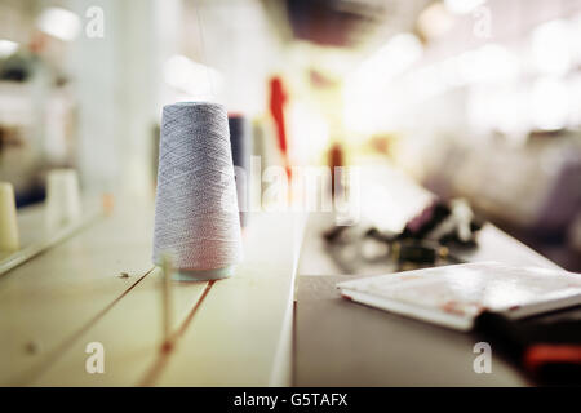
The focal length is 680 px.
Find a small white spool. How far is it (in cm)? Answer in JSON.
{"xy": [196, 194], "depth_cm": 64.6}
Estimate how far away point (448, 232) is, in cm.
88.8
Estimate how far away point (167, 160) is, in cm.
65.3
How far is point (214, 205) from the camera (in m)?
0.651
